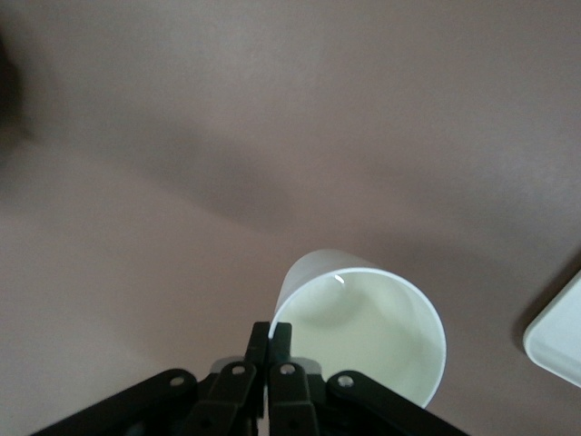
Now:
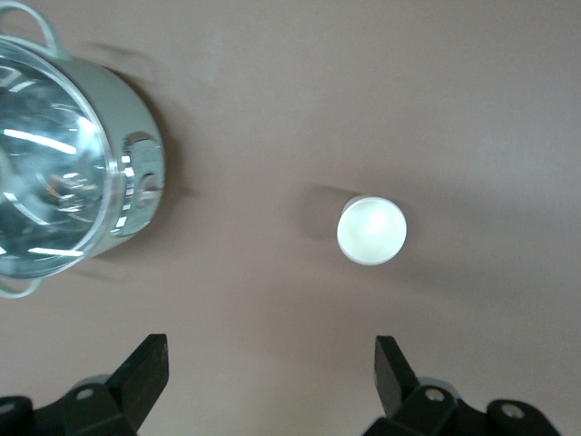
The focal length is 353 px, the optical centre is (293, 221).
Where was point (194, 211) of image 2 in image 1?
[34, 161]
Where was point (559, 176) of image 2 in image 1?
[491, 217]
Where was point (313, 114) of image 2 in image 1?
[185, 66]
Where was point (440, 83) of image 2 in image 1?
[356, 55]
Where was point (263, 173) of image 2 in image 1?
[118, 131]
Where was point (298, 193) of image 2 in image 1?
[157, 167]
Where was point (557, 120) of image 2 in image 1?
[504, 141]
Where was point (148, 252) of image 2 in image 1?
out of view
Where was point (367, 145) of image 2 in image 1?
[248, 122]
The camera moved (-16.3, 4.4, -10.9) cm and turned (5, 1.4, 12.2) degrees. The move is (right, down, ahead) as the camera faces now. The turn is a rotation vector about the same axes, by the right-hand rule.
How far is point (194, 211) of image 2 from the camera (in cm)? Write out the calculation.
In image 1: (34, 161)
Lens distortion: small
Corrected for the turn = (34, 161) rotated by (-5, -1.4, -12.2) degrees = (18, 249)
Parallax in x = 18 - 194 = -176 px
Pixels from centre = 18 - 293 = -275 px
Depth = (focal length * move right - pixels from centre * move ahead) / parallax = (353 * (-16.3) - (-275) * (-10.9)) / (-176) = (-5753.9 - 2997.5) / (-176) = -8751.4 / (-176) = 49.7 cm
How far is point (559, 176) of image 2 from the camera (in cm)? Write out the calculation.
In image 1: (491, 217)
Lens distortion: small
Corrected for the turn = (491, 217) rotated by (-5, -1.4, -12.2) degrees = (477, 207)
Parallax in x = 477 - 559 = -82 px
Pixels from centre = 477 - 293 = 184 px
Depth = (focal length * move right - pixels from centre * move ahead) / parallax = (353 * (-16.3) - 184 * (-10.9)) / (-82) = (-5753.9 - (-2005.6)) / (-82) = -3748.3 / (-82) = 45.7 cm
